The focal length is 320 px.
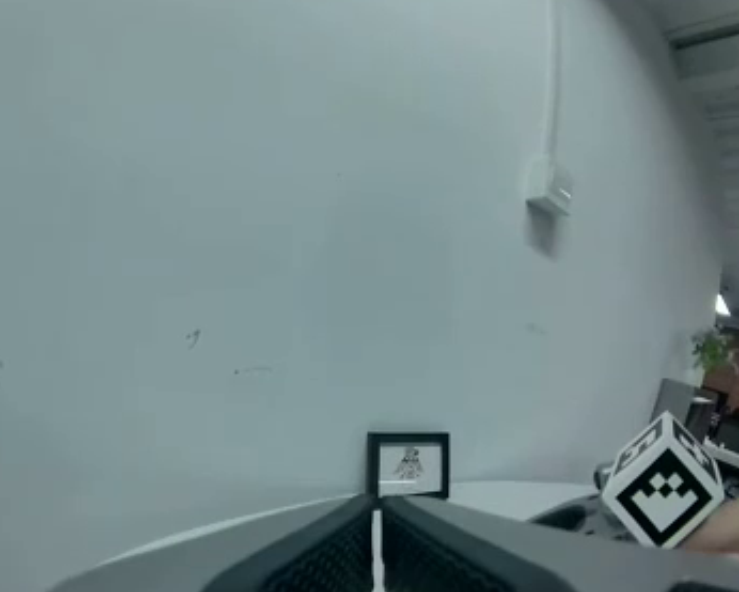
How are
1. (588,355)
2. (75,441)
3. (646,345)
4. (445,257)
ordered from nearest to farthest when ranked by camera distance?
(75,441) < (445,257) < (588,355) < (646,345)

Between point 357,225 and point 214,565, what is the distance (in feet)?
1.340

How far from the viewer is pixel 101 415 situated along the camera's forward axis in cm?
30.0

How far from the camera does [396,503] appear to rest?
0.091m

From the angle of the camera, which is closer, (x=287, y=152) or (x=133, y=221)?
(x=133, y=221)

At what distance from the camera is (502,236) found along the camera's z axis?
1.785 feet

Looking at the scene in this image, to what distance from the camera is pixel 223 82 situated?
0.345 m

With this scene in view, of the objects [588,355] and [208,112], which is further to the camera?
[588,355]

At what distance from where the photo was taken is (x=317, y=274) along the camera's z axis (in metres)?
0.412

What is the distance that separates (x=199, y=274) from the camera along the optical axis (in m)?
0.351

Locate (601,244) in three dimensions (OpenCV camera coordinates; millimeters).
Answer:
(556, -137, 691)

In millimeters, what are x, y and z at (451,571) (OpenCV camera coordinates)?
(21, 68, 62)

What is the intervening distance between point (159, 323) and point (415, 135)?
42.8cm

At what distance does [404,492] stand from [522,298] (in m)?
0.402

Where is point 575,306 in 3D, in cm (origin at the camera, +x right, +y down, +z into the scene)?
(46.0, 1.4, 65.6)

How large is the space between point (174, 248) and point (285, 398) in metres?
0.230

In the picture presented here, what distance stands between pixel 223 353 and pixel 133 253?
157 mm

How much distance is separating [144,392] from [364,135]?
43.2cm

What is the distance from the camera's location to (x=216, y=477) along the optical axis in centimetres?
35.9

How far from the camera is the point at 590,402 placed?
2.385 feet

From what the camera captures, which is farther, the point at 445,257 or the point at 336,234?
the point at 445,257

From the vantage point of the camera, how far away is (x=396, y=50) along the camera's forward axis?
0.439 metres

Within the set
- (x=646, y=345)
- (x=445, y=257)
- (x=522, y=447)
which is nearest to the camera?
(x=445, y=257)
